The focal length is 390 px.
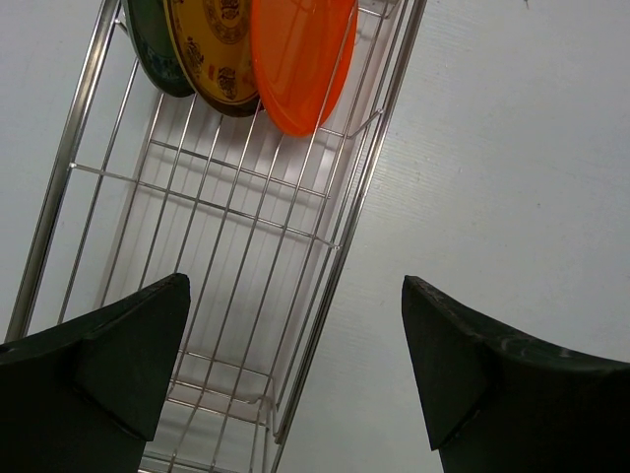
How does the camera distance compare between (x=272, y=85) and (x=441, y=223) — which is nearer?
(x=272, y=85)

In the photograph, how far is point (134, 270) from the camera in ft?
1.16

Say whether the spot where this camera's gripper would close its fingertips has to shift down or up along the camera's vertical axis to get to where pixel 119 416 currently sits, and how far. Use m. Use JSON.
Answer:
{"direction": "down", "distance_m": 0.027}

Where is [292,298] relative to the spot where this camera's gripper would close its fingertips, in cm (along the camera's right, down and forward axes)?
(-0.9, 3.8, 22.0)

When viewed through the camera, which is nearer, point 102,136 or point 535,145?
point 102,136

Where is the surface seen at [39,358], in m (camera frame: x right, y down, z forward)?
(-0.049, 0.021, 0.069)

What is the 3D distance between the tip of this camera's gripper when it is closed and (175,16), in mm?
180

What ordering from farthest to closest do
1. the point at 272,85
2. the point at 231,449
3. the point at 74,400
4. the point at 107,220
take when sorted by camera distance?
the point at 231,449
the point at 107,220
the point at 272,85
the point at 74,400

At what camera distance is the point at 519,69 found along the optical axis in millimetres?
377

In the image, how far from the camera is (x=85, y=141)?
35.5cm

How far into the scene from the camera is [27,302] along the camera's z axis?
0.22 meters

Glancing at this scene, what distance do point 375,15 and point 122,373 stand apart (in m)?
0.37

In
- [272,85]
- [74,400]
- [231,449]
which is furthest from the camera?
[231,449]

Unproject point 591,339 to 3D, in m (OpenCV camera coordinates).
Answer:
(0.296, 0.103, 0.398)

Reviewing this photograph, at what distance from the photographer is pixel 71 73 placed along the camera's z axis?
352 millimetres

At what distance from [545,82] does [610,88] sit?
6.8 cm

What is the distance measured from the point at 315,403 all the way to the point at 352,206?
234 mm

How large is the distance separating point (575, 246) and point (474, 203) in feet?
0.38

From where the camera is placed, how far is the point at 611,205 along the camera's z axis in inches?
15.40

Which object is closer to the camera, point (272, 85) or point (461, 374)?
point (461, 374)

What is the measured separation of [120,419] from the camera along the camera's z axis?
97 mm

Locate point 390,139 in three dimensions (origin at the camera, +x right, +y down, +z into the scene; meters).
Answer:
(0.080, -0.098, 0.374)

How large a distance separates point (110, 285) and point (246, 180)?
0.518 feet

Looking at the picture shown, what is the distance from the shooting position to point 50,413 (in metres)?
0.07

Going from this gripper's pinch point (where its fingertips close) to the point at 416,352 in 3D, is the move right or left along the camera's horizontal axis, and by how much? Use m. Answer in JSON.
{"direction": "right", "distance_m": 0.042}

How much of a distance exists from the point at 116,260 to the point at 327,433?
0.26m

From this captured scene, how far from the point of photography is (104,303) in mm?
354
